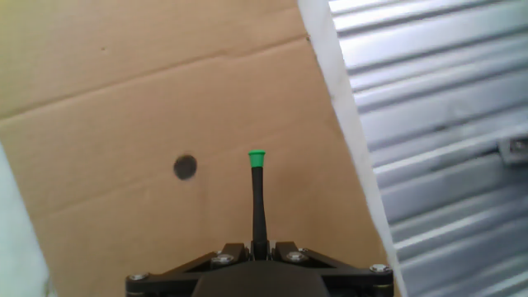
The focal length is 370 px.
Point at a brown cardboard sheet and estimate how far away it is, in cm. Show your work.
Pixel: (145, 82)
Edge pixels: (7, 154), (334, 115)
Apparent size = √((334 - 7)² + (154 - 115)²) = 329 px
Real size ≈ 29.3 cm
Distance from the camera = focal length · real size / apparent size = 370 · 29.3 / 329 = 33.0 cm
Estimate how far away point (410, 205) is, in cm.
39.7
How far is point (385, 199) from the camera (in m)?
0.390
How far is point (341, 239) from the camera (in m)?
0.369
